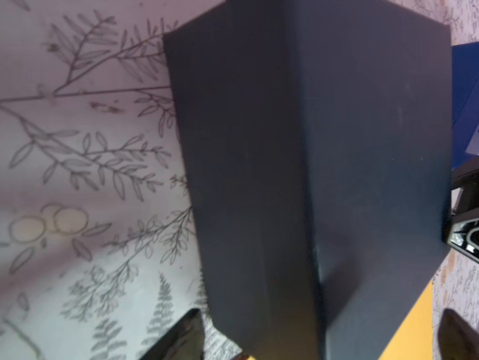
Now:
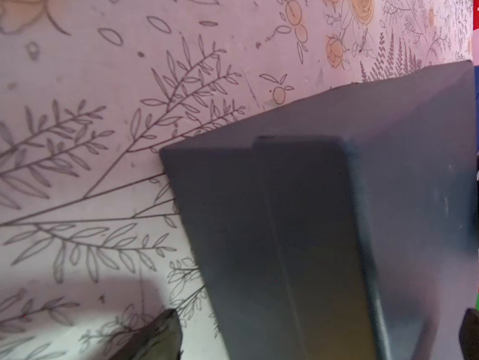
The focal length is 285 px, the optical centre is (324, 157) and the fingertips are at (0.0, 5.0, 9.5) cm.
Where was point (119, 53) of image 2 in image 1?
out of view
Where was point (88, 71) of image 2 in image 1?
[180, 2]
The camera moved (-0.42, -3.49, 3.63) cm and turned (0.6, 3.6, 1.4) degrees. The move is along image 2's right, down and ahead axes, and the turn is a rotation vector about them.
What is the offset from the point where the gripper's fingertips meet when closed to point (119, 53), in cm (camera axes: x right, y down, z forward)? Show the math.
In image 1: out of view, so can't triangulate
Estimated depth: about 8.2 cm
Right of the camera: about -5.9 cm
Down from the camera: about -2.8 cm
Offset = (right, down, depth) - fingertips = (-5.9, -2.8, 8.2) - (0.0, 5.0, 9.5) = (-5.9, -7.8, -1.3) cm
Would closing now pinch that exact spot? no
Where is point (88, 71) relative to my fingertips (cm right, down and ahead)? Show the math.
In image 1: (180, 2)
Lens distortion: small, but non-square pixels can throw off triangulation
Estimated depth: about 7.6 cm
Right of the camera = (x - centre x) * depth / focal length = (88 - 324) * 7.6 / 285 = -6.3 cm
Down from the camera = (y - centre y) * depth / focal length = (71 - 157) * 7.6 / 285 = -2.3 cm
Offset = (right, down, depth) - fingertips = (-6.3, -2.3, 7.6) - (0.0, 5.0, 9.5) = (-6.3, -7.3, -1.9) cm
Would closing now pinch that exact spot? no
